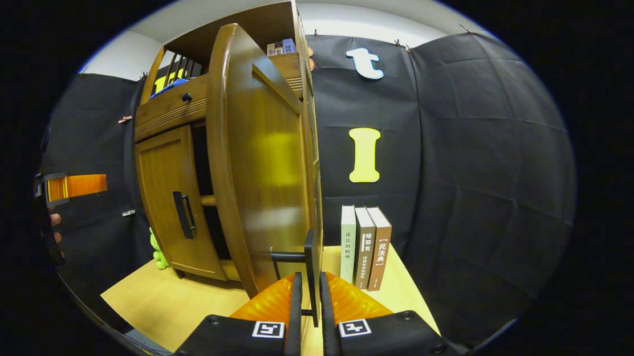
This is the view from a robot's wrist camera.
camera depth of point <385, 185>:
34.9 inches.
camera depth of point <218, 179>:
3.4 inches.
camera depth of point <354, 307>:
2.8 inches.
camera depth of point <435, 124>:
30.7 inches.
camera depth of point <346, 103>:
31.9 inches.
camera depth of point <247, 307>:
2.8 inches.
